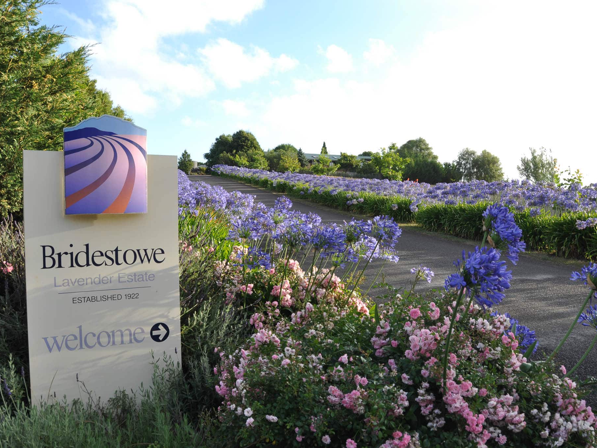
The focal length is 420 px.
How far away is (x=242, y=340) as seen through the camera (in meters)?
2.86

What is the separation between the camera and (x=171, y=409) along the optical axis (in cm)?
230

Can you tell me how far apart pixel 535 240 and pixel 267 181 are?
19.2 m

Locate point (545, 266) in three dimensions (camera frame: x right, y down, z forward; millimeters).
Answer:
(4236, 718, 7166)

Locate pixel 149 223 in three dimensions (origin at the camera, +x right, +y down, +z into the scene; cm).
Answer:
(-94, -1, 270)

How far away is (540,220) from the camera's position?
8.46 m

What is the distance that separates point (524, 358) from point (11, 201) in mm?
6898

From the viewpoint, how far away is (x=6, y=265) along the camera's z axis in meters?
3.51

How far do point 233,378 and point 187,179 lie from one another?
6663 mm

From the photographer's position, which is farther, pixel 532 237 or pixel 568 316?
pixel 532 237

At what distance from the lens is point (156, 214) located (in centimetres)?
271

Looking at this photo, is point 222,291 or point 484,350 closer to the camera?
point 484,350

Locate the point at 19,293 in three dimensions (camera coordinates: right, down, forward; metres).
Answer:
(-2.09, 0.52, 3.20)

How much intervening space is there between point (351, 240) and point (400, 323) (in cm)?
101

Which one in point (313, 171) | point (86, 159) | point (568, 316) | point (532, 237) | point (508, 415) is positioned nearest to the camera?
point (508, 415)

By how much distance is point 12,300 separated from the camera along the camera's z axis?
10.8ft

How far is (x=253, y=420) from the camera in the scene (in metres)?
1.73

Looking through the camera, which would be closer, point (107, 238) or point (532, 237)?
point (107, 238)

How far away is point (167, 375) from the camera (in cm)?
265

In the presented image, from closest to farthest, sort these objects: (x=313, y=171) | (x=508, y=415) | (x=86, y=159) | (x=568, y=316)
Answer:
(x=508, y=415) → (x=86, y=159) → (x=568, y=316) → (x=313, y=171)

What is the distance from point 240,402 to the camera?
6.24ft

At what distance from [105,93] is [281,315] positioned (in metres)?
19.8

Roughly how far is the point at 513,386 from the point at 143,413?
1.81 meters
